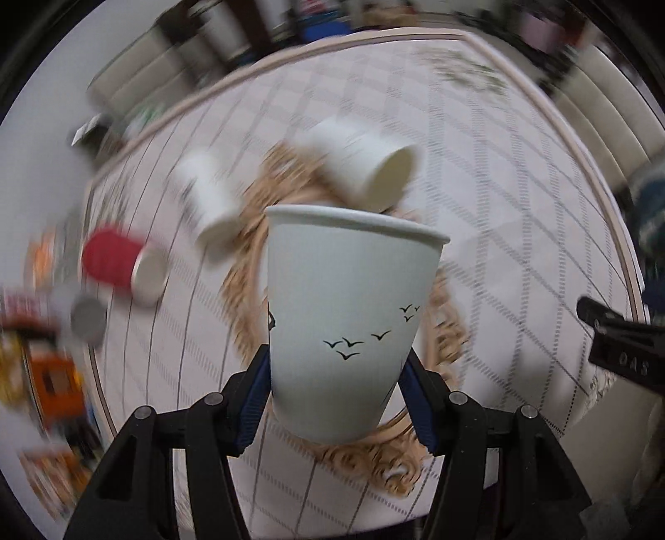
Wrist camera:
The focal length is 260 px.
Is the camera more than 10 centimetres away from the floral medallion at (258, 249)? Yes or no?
yes

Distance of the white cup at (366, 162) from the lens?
Around 18.2 centimetres.

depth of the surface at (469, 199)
Somewhere near 23.1 centimetres.

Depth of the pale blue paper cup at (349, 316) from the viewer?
Close to 7.3 centimetres.

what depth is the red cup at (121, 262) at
The red cup at (121, 262) sits about 20.5 centimetres away.

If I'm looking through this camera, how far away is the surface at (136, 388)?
About 24.7 centimetres.

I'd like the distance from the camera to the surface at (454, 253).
I'd estimate 22.5 centimetres.

